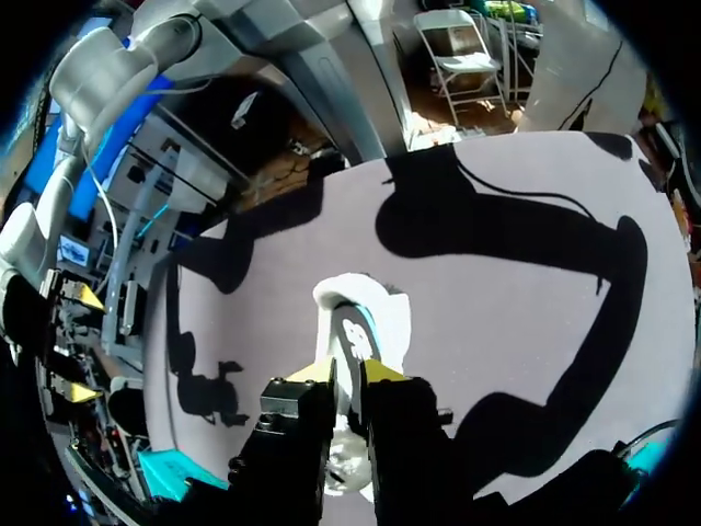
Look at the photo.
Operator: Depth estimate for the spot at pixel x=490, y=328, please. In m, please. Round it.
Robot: The spot at pixel x=490, y=328 sits about 0.24 m away.
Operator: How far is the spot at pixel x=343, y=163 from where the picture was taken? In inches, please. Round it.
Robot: It's roughly 39 in from the lens.
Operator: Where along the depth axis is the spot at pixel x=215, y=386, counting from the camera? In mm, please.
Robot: Approximately 377 mm.
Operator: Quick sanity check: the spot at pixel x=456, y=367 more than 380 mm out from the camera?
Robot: No
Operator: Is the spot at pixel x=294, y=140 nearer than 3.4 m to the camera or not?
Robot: Yes
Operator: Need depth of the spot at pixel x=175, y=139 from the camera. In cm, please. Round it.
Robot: The depth is 117 cm.
